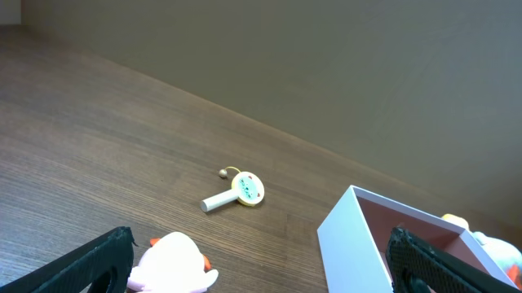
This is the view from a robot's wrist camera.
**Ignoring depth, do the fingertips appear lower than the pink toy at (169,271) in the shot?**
no

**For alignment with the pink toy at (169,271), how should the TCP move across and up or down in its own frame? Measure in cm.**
left: 7.2 cm, then down: 10.7 cm

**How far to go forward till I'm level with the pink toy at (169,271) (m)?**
approximately 0.072 m

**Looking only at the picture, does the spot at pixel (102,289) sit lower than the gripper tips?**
yes

